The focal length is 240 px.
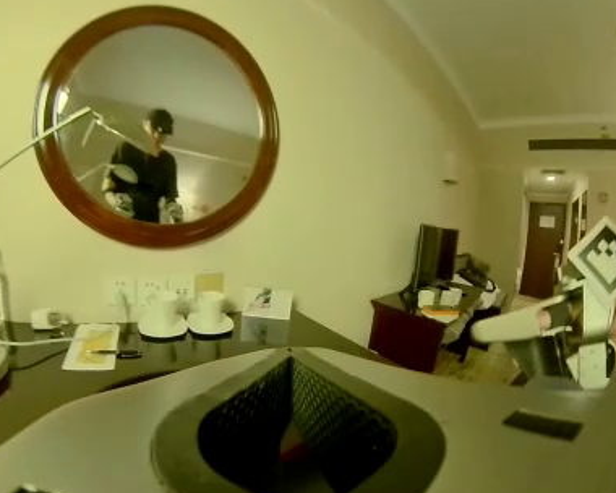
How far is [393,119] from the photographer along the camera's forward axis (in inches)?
56.41

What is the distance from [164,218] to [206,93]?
0.441 meters

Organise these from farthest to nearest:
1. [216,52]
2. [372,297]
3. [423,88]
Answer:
[423,88] > [372,297] > [216,52]

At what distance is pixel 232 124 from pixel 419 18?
2.016 meters

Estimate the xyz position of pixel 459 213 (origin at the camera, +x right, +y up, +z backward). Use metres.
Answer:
(1.699, 0.346, -2.534)

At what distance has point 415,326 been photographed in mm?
1264

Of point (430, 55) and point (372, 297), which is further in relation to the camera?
point (430, 55)

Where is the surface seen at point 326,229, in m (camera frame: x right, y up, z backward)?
(0.087, 0.079, -1.139)

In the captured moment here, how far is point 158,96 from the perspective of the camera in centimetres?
58.7

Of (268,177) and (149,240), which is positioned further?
(268,177)

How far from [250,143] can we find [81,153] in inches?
21.52

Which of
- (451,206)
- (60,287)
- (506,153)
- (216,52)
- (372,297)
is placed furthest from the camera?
(506,153)

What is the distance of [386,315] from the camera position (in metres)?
1.397

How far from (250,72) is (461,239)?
280.5 centimetres

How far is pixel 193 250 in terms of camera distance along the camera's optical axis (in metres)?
0.753

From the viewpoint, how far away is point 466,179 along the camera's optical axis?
2.643 meters

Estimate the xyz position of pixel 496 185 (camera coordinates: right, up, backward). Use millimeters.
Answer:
(2702, 809, -3014)

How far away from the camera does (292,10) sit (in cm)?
83.1

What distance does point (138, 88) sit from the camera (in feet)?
1.782

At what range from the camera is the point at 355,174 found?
1.235m

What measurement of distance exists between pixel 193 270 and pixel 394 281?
131.1cm

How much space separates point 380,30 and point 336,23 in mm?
477

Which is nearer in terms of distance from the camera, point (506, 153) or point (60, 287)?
point (60, 287)
